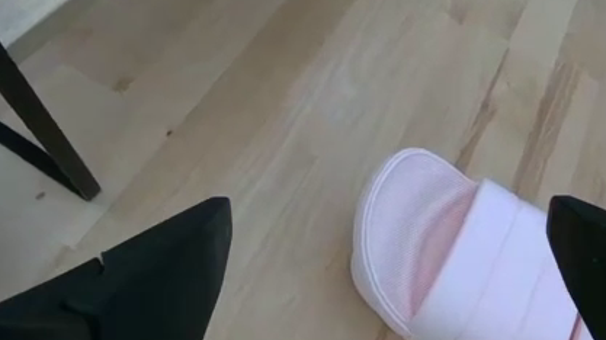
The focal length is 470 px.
Taken left-right from the claw, the pink slide at <467, 273> is located 48 mm to the right.
Pointing the TCP at the pink slide at <467, 273> means moving it in the image down.
The gripper's remaining advance to be level with the pink slide at <467, 273> is 107 mm.
